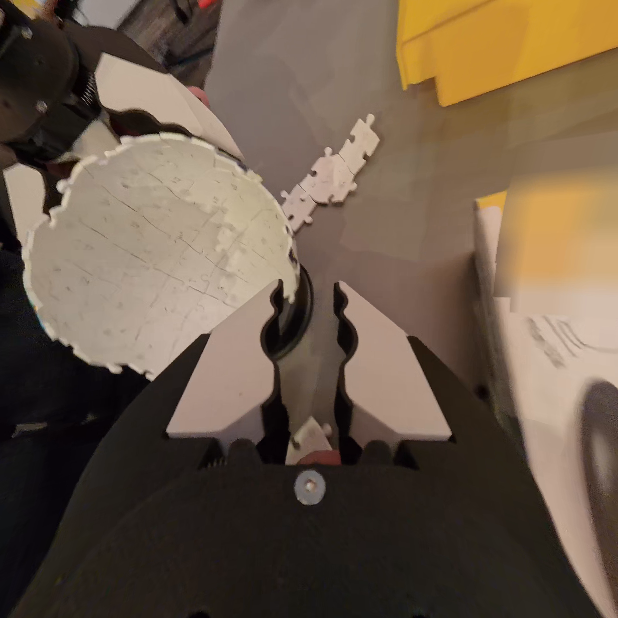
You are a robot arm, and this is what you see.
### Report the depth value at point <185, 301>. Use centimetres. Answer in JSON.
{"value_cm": 19.2}

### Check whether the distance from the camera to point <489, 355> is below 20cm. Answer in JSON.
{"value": true}

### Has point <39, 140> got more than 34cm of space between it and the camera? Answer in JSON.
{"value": false}

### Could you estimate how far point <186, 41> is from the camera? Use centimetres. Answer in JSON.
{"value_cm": 230.5}

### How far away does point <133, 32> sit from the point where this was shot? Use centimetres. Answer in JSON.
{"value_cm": 302.2}

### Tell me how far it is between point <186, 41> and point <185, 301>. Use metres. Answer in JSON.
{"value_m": 3.328}

